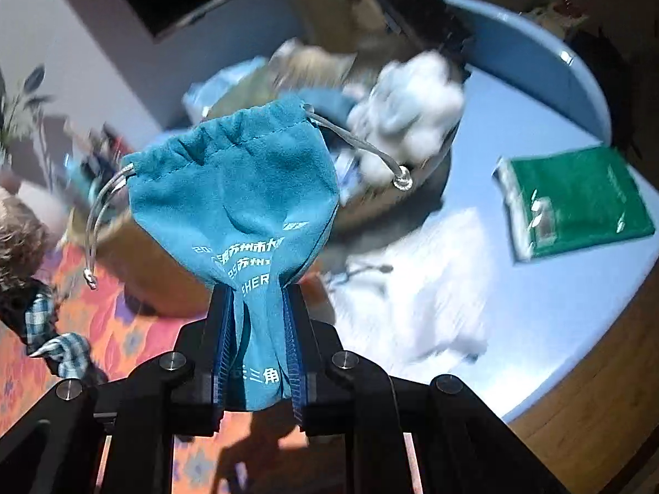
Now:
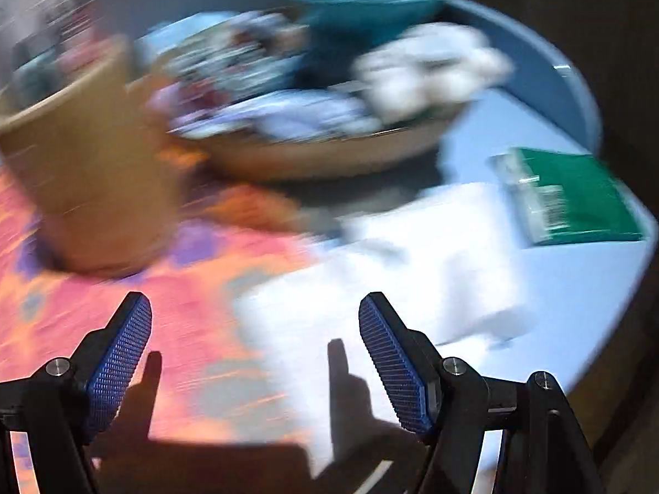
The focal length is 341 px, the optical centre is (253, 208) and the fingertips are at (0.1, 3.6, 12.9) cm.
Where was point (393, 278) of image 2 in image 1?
[379, 308]
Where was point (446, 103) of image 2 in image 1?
[415, 162]
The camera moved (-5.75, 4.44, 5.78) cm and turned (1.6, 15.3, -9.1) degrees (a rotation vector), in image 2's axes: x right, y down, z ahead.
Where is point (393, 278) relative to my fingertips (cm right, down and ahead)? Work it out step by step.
Same point in image 1: (379, 308)
Lens distortion: small
With the camera's turn undone = (379, 308) rotated by (-1.6, -15.3, 9.1) degrees = (267, 324)
Parallax in x = 267 - 393 = -126 px
Pixels from centre = 267 - 253 = 14 px
Depth = (focal length * move right - pixels from centre * move ahead) / parallax = (341 * (-5.75) - 14 * 5.78) / (-126) = (-1960.75 - 80.92) / (-126) = -2041.67 / (-126) = 16.2 cm
Right of the camera ≈ 7.2 cm
Down from the camera ≈ 3.6 cm
From the fingertips = (right, down, depth) - fingertips = (7.2, 3.6, 16.2) - (0.1, 3.6, 12.9) = (7.1, 0.0, 3.3) cm
Is that point where the fingertips would close? no
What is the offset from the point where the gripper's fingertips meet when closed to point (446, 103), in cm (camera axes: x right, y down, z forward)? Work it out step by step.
Same point in image 1: (415, 162)
Lens distortion: too large to triangulate
Depth by eye ≈ 15.6 cm
Right of the camera ≈ 10.4 cm
Down from the camera ≈ -5.7 cm
From the fingertips = (right, down, depth) - fingertips = (10.4, -5.7, 15.6) - (0.1, 3.6, 12.9) = (10.3, -9.3, 2.7) cm
Is that point where the fingertips would close? no
